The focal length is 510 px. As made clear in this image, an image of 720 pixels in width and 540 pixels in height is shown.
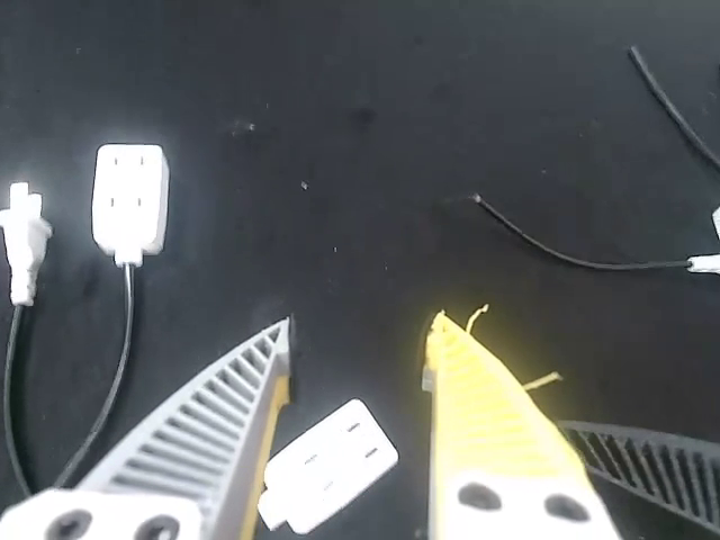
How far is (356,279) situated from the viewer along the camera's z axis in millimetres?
265

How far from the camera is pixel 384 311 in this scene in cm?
25.8

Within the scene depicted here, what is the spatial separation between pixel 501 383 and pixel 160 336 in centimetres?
18.3

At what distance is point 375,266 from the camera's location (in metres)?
0.27

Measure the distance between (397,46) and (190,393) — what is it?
12.25 inches

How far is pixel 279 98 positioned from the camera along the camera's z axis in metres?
0.32

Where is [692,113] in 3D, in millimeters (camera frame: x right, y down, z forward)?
(231, -100, 342)

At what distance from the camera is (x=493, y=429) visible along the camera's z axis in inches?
3.52

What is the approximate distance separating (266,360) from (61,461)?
0.15m

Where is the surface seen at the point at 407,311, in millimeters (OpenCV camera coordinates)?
(31, 25, 259)

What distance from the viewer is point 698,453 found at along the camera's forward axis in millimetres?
125

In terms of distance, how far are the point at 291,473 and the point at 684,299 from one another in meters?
0.23

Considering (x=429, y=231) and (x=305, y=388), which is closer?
(x=305, y=388)

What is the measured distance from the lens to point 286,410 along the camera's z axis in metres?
0.23

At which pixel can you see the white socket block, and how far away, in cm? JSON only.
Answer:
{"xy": [129, 201], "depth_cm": 25.2}

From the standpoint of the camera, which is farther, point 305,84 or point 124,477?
point 305,84

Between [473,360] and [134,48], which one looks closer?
[473,360]

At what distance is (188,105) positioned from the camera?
0.31 meters
